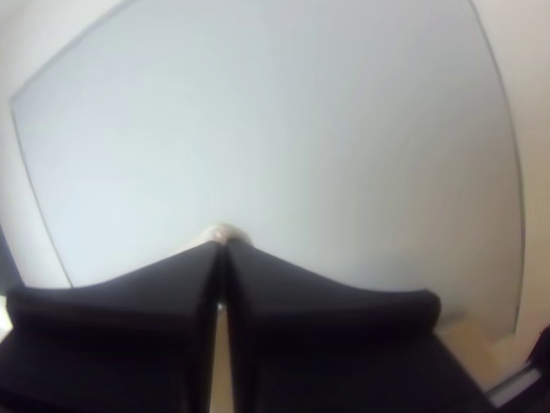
**Measure how much further back the surface at 102,255 is relative to the surface at 444,157. Measure in inches.**
13

**Can you tell how far the surface at 143,11 is from the camera, in inches?**
31

**Tell me which of the surface at 116,261 and the surface at 336,270 is more distant from the lens.**
surface at 116,261

**Is the surface at 181,210 farther from the camera than the surface at 450,146, or is it the other way around?**
surface at 181,210

**Compute the norm of the vector from the surface at 181,210 to the surface at 444,157. Measure in inches.**
32

